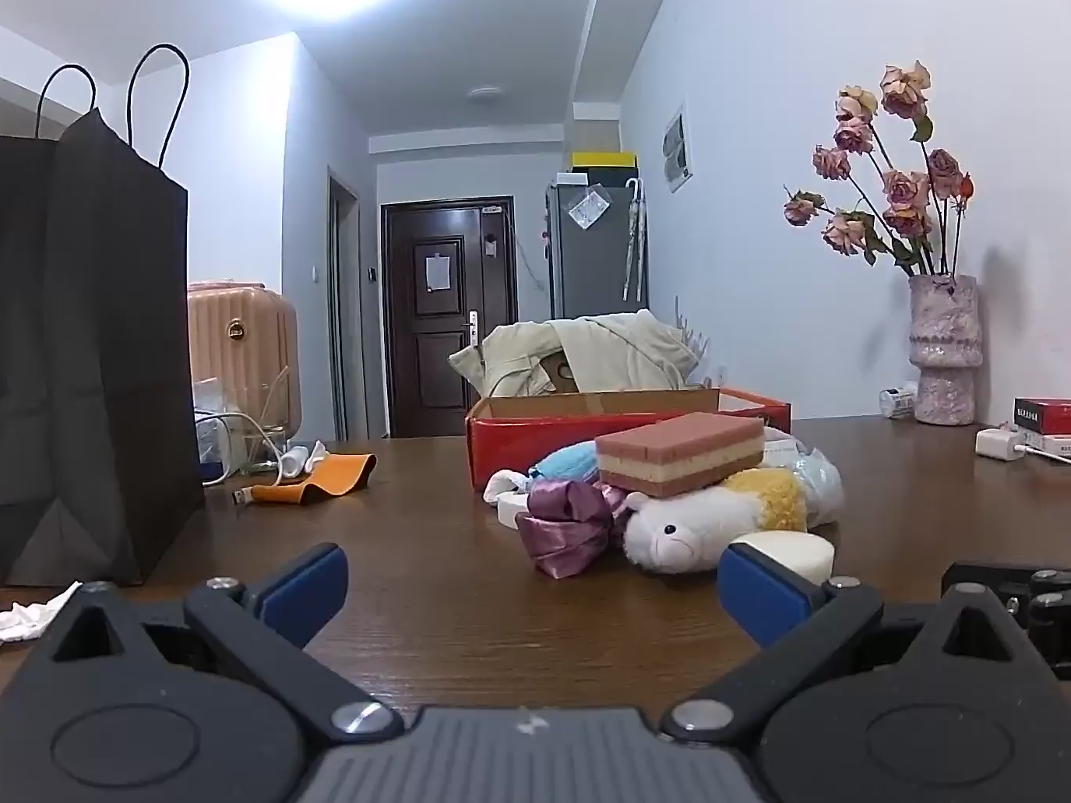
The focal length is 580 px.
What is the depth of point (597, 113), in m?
3.672
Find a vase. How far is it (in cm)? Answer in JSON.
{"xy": [946, 330], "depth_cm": 71.7}
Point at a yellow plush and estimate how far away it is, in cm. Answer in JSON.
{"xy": [777, 488], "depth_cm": 32.5}
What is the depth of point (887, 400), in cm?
85.6
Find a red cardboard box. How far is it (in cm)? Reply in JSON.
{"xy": [509, 431], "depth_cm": 53.7}
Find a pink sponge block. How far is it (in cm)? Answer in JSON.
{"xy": [686, 452], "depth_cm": 34.2}
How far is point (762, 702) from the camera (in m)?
0.060
